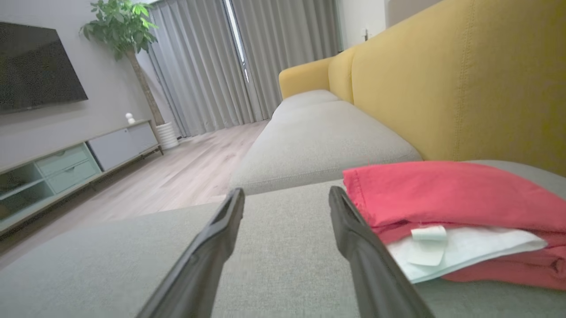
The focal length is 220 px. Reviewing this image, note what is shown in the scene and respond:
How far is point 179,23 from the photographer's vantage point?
3248mm

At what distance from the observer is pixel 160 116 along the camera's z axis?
3.194 meters

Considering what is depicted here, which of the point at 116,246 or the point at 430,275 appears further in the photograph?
the point at 116,246

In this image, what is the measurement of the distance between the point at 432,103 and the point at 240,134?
107.63 inches

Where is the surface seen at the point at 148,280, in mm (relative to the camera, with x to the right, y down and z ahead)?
(-170, 131, 269)

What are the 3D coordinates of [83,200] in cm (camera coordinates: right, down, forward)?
(-182.8, 22.3, 192.9)

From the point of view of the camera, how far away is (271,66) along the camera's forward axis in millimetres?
3402

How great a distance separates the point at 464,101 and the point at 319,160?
34.2cm

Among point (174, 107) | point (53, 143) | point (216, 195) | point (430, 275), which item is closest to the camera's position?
point (430, 275)

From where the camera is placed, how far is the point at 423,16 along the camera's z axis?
0.565 meters

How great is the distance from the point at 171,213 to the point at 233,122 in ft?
11.724

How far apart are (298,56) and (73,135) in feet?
9.866

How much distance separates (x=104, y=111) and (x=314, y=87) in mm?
2536

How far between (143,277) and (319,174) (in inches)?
16.82

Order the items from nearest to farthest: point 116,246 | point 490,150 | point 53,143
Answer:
point 116,246 → point 490,150 → point 53,143

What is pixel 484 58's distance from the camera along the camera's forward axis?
40.1cm

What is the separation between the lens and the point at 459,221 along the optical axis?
0.183 meters

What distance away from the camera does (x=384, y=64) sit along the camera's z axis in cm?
80.5

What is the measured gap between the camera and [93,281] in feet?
0.963

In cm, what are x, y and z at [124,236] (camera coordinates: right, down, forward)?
(-30.0, 11.2, 40.3)

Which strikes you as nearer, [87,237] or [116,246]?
[116,246]

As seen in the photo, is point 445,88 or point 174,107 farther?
point 174,107

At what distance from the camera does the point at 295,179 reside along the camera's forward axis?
58.3cm
